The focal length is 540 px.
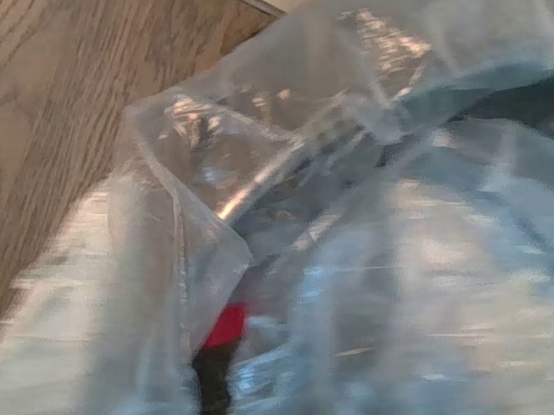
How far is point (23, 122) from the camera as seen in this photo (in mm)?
405

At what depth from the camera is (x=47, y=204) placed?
425 mm

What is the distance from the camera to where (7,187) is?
1.373 ft

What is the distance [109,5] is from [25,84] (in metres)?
0.089

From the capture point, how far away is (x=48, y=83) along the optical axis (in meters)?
0.398

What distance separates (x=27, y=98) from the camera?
0.399 meters

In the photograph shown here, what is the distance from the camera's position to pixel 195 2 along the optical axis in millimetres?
390

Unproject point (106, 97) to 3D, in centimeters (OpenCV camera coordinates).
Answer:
(-13.1, -8.5, 40.4)

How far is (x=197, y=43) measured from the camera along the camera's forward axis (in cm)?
39.8

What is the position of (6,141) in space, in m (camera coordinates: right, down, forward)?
(-0.215, -0.053, 0.408)

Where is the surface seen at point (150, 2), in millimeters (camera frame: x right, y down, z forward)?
(-92, -149, 387)

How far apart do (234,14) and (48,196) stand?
0.205 metres

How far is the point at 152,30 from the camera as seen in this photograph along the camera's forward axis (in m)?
0.393

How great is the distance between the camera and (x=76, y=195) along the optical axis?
424 millimetres
